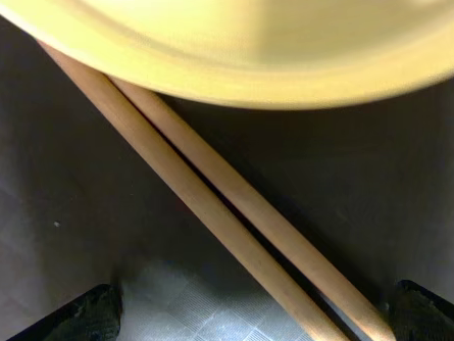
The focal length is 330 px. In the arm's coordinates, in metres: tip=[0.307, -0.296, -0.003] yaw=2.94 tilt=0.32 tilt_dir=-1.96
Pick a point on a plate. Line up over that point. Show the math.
Plate: pixel (245, 53)
Spot straight below the gripper: (247, 293)
Offset right in the image ~ -0.001 m
Offset up in the image ~ 0.067 m
Image right, in the arm's axes = (cos(yaw), sin(yaw)) = (cos(2.94), sin(2.94)) = (-0.980, 0.200)
Image up, in the arm's axes = (-sin(yaw), cos(yaw)) = (-0.200, -0.980)
Move = offset right * image right + offset up * image up = -0.001 * (-0.980, 0.200) + 0.067 * (-0.200, -0.980) = (-0.012, -0.066) m
New position = tip + move = (0.307, -0.296) + (-0.012, -0.066) = (0.295, -0.362) m
Length of the move = sqrt((-0.012)**2 + (-0.066)**2) = 0.067 m
Lined up already (within 0.02 m)? 0.067 >= 0.02, so no
